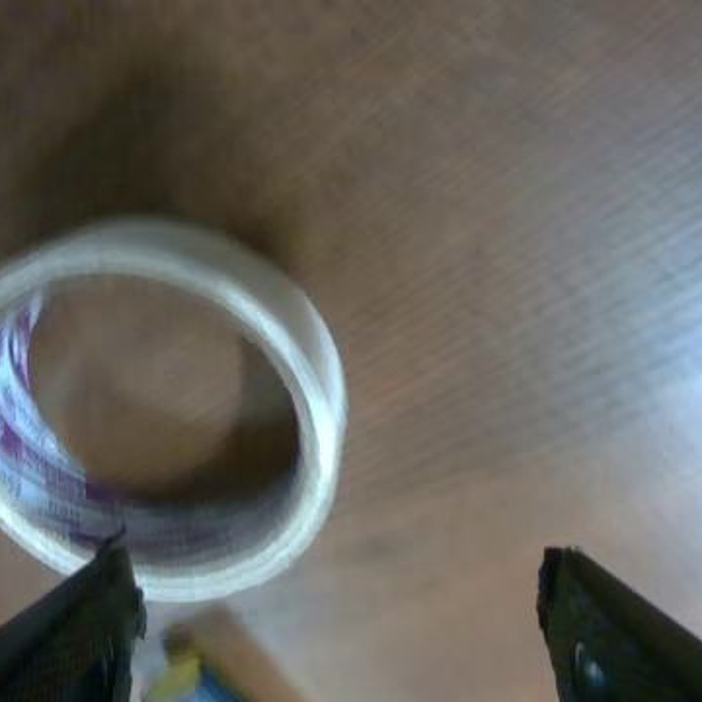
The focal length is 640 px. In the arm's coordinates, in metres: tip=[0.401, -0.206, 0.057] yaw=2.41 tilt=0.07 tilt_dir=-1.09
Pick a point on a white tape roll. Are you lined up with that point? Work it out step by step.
White tape roll: at (209, 548)
Spot straight below the gripper: (364, 381)
Error right in the image ≈ -0.042 m
Error up in the image ≈ -0.049 m
Image right, in the arm's axes = (cos(yaw), sin(yaw)) = (cos(2.41), sin(2.41)) = (-0.744, 0.668)
Image up, in the arm's axes = (-sin(yaw), cos(yaw)) = (-0.668, -0.744)
Move = error right × image right + error up × image up = -0.042 × (-0.744, 0.668) + (-0.049) × (-0.668, -0.744) = (0.064, 0.008) m
Goal = tip + move = (0.401, -0.206) + (0.064, 0.008) = (0.465, -0.198) m
Distance to move = √(0.064² + 0.008²) = 0.064 m
Lined up (within 0.02 m)? 0.064 ≥ 0.02, so no
